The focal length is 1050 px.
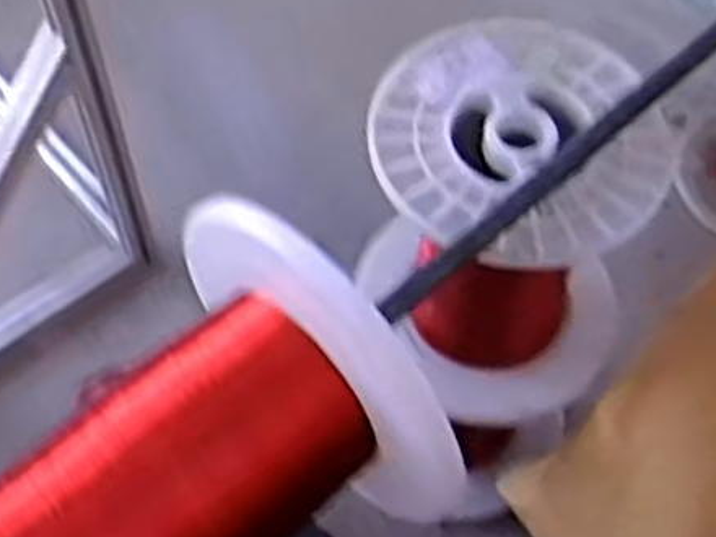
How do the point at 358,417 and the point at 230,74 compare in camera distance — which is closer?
the point at 358,417

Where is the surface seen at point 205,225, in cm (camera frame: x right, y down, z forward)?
(-8.2, -2.3, 57.2)

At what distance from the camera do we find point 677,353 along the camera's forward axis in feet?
2.509

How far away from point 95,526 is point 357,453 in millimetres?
140

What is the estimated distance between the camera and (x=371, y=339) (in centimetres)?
50.5

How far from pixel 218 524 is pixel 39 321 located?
2.103ft

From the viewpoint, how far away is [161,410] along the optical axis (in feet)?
1.673

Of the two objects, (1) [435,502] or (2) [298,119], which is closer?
(1) [435,502]

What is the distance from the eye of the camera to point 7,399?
107.4 centimetres

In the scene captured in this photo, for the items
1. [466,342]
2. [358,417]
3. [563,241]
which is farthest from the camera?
[466,342]

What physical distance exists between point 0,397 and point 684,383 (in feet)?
2.219

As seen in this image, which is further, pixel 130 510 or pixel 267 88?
pixel 267 88

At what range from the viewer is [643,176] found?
67.2cm

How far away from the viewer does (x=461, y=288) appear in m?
0.807

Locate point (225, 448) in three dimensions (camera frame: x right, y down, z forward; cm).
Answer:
(-6.4, 8.6, 50.5)

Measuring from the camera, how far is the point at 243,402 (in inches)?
20.35

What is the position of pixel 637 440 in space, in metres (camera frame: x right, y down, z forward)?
(0.213, 0.131, 0.793)

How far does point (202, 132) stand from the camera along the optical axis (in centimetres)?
202.0

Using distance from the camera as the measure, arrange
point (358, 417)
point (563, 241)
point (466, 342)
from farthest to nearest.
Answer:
point (466, 342)
point (563, 241)
point (358, 417)

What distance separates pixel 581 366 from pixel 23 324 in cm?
56.8

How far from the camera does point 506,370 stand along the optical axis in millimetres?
836

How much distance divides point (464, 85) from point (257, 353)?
275mm

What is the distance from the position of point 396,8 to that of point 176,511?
1.276 metres
